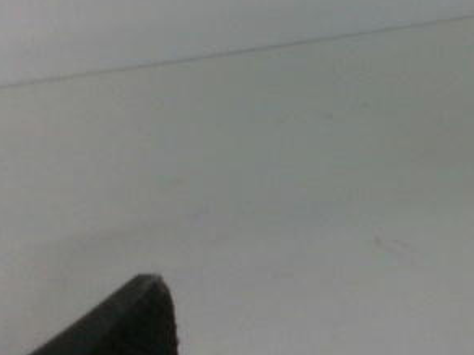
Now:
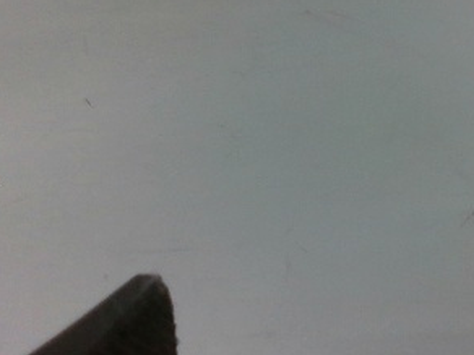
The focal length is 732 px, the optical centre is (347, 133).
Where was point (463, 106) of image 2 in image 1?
out of view
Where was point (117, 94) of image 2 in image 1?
[246, 354]
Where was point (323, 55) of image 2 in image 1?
[406, 303]
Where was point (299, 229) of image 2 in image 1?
out of view
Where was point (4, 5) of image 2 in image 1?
[125, 234]
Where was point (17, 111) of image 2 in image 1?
out of view
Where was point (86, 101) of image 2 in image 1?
out of view
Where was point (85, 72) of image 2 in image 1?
[213, 325]
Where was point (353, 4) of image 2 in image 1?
[421, 232]
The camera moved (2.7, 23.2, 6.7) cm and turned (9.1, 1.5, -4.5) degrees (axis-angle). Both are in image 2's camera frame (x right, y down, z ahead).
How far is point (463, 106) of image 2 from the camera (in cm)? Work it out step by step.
Match in image 1: out of view, so can't triangulate
Depth ≈ 35.0 cm
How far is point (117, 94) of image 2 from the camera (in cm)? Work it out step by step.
Match in image 1: (246, 354)
Lens distortion: small
With the camera's turn undone = (246, 354) rotated by (-9.1, -1.5, 4.5) degrees = (196, 479)
Shift in y = 479 - 94 = 385 px
Pixels from centre = 479 - 133 = 346 px
Depth = (focal length * move down - pixels from centre * move ahead) / shift = (732 * 23.2 - 346 * 6.7) / 385 = (16982.4 - 2318.2) / 385 = 14664.2 / 385 = 38.1 cm
